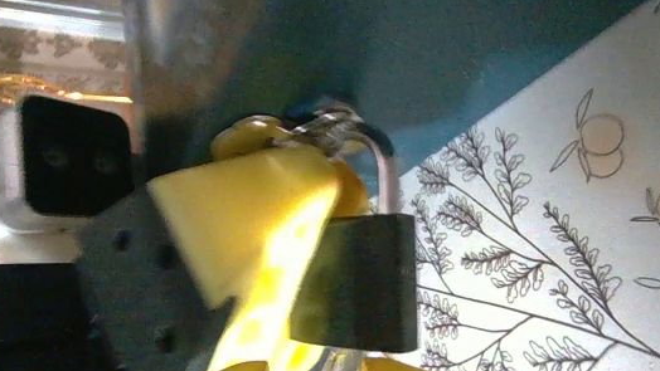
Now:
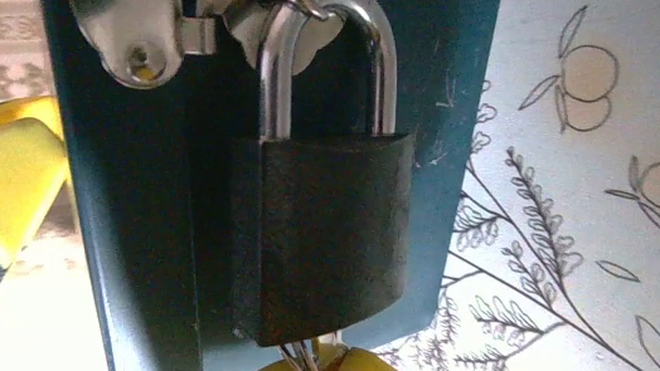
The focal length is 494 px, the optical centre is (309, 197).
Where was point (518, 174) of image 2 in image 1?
[555, 222]
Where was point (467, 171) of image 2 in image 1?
[511, 230]
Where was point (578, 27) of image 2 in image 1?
[589, 103]
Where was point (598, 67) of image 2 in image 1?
[609, 128]
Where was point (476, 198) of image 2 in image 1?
[521, 251]
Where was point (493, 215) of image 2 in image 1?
[537, 263]
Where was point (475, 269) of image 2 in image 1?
[526, 316]
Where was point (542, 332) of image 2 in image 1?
[596, 359]
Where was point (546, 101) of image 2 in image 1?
[571, 160]
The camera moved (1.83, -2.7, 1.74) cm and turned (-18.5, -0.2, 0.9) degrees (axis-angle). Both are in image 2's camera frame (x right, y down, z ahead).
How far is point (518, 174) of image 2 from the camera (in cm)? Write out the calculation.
Match in image 1: (555, 222)
Lens distortion: small
Corrected for the turn = (555, 222) rotated by (18.5, 0.2, -0.9) degrees = (566, 55)
Disparity in y = 55 - 174 = -119 px
Pixels from centre = 55 - 197 = -142 px
Depth = (focal length * move down - pixels from centre * move ahead) / disparity = (494 * (-2.7) - (-142) * 1.74) / (-119) = (-1333.8 - (-247.08)) / (-119) = -1086.72 / (-119) = 9.1 cm
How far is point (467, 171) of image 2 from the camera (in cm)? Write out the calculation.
Match in image 1: (511, 230)
Lens distortion: small
Corrected for the turn = (511, 230) rotated by (18.5, 0.2, -0.9) degrees = (519, 64)
Disparity in y = 64 - 171 = -107 px
Pixels from centre = 64 - 197 = -133 px
Depth = (focal length * move down - pixels from centre * move ahead) / disparity = (494 * (-2.7) - (-133) * 1.74) / (-107) = (-1333.8 - (-231.42)) / (-107) = -1102.38 / (-107) = 10.3 cm
